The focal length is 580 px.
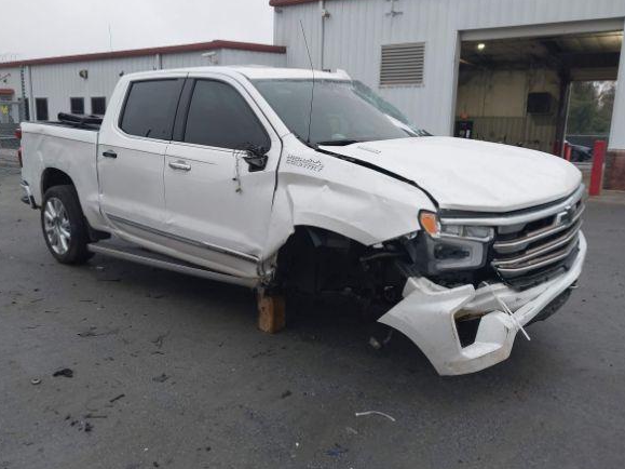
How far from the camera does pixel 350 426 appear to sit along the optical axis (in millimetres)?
3187

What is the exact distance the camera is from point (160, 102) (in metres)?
5.15

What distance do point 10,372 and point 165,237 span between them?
1562 millimetres

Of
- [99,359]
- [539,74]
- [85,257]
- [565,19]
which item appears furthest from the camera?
[539,74]

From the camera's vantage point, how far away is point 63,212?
6137 mm

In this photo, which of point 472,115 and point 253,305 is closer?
point 253,305

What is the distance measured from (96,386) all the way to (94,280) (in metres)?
2.48

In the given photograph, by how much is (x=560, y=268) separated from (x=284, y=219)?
1.82m

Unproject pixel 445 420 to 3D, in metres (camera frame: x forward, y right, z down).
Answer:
(3.26, 0.75, 1.05)

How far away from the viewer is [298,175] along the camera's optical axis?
3806 millimetres

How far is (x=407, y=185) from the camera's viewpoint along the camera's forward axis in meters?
3.25

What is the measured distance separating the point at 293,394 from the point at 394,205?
1.31 meters

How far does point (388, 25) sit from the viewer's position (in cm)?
1610

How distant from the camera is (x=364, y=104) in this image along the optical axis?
4.90m

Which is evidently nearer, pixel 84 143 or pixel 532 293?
pixel 532 293

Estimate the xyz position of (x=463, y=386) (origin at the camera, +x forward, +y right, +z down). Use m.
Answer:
(3.67, 0.96, 0.96)

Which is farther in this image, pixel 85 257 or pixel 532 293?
pixel 85 257

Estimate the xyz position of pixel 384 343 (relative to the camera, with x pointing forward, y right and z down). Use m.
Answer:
(3.87, 0.48, 0.73)

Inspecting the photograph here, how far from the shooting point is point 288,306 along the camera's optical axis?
5.13 metres

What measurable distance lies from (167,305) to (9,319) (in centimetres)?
126

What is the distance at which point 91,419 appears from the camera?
10.6 ft

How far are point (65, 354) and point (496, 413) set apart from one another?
2.90 meters

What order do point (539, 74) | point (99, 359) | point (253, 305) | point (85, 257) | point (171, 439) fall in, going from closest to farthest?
point (171, 439)
point (99, 359)
point (253, 305)
point (85, 257)
point (539, 74)
